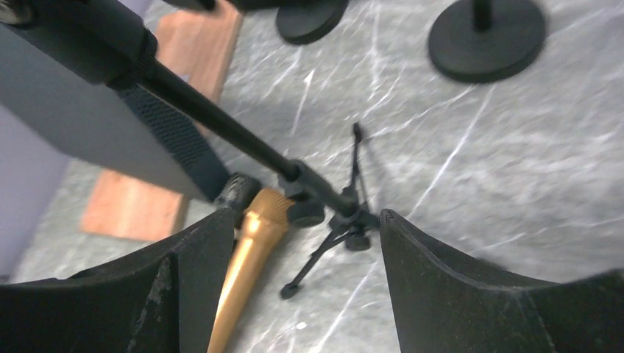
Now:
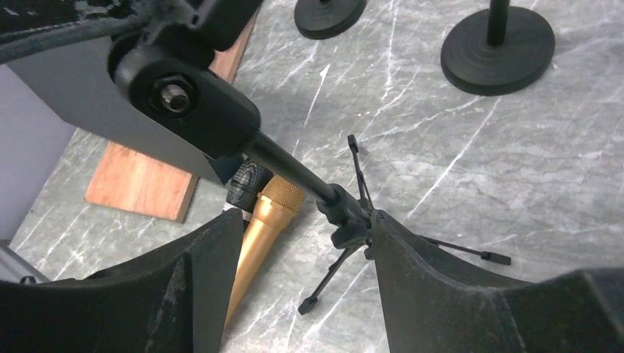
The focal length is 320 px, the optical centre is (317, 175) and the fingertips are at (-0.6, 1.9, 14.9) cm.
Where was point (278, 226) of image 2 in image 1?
[269, 243]
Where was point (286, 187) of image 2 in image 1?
[273, 201]
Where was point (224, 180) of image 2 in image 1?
[211, 198]
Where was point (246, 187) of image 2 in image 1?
[234, 203]
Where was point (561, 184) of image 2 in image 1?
[569, 173]
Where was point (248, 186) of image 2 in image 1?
[235, 202]
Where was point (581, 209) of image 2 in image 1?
[596, 199]
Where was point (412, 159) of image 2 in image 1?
[405, 160]
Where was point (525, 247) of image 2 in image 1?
[536, 246]
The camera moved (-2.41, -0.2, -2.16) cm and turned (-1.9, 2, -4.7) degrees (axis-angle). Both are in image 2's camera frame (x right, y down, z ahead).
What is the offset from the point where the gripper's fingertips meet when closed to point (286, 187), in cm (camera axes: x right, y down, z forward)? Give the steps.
Match in image 1: (273, 201)
Lens distortion: small
With the camera's turn undone = (273, 201) rotated by (1.9, -2, 4.7) degrees = (260, 186)
Shift in x = 260 − 286 = -26 px
Pixels from centre = 260 − 317 = -57 px
Depth = (focal length × move right − pixels from centre × move ahead) ÷ shift = (320 × (-2.41) − (-57) × (-2.16)) ÷ (-26) = (-771.2 − 123.12) ÷ (-26) = -894.32 ÷ (-26) = 34.4 cm
Right of the camera = (x − centre x) × depth ÷ focal length = (286 − 317) × 34.4 ÷ 320 = -3.3 cm
Down from the camera = (y − centre y) × depth ÷ focal length = (187 − 175) × 34.4 ÷ 320 = 1.3 cm
From the fingertips = (right, down, depth) − fingertips = (-3.3, 1.3, 34.4) − (-0.6, 1.9, 14.9) = (-2.7, -0.6, 19.5) cm
Would the fingertips close on that exact spot? no
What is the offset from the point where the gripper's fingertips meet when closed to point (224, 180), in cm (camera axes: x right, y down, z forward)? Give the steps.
Match in image 1: (211, 198)
Lens distortion: small
With the camera's turn undone = (211, 198) rotated by (1.9, -2, 4.7) degrees = (198, 178)
Shift in x = 198 − 224 = -26 px
Pixels from centre = 198 − 317 = -119 px
Depth = (focal length × move right − pixels from centre × move ahead) ÷ shift = (320 × (-2.41) − (-119) × (-2.16)) ÷ (-26) = (-771.2 − 257.04) ÷ (-26) = -1028.24 ÷ (-26) = 39.5 cm
Right of the camera = (x − centre x) × depth ÷ focal length = (224 − 317) × 39.5 ÷ 320 = -11.5 cm
Down from the camera = (y − centre y) × depth ÷ focal length = (180 − 175) × 39.5 ÷ 320 = 0.6 cm
From the fingertips = (right, down, depth) − fingertips = (-11.5, 0.6, 39.5) − (-0.6, 1.9, 14.9) = (-10.9, -1.3, 24.6) cm
Would the fingertips close on that exact spot? no
